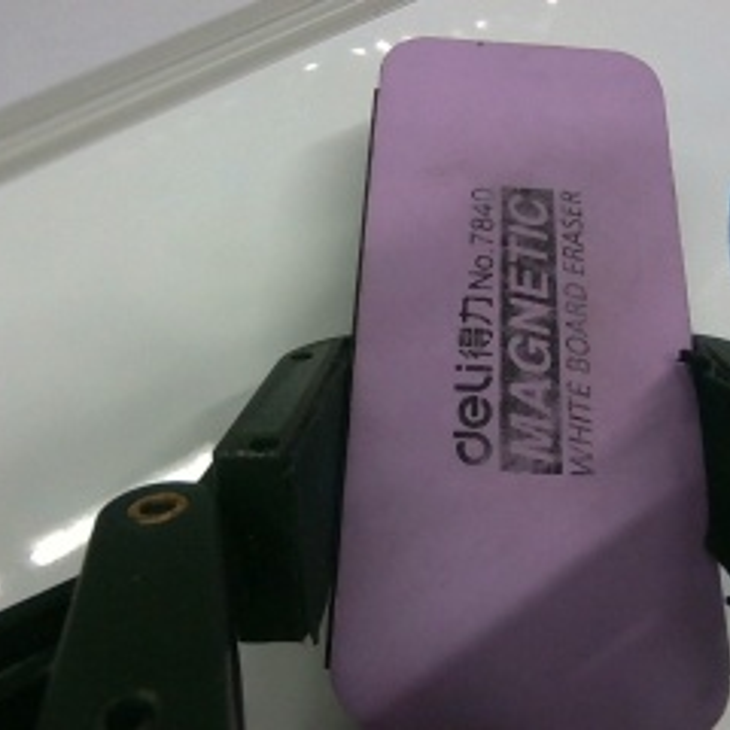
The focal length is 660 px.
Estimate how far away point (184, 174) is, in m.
0.136
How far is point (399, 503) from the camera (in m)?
0.079
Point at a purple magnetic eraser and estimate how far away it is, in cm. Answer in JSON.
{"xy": [530, 618], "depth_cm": 7.6}
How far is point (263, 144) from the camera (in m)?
0.140
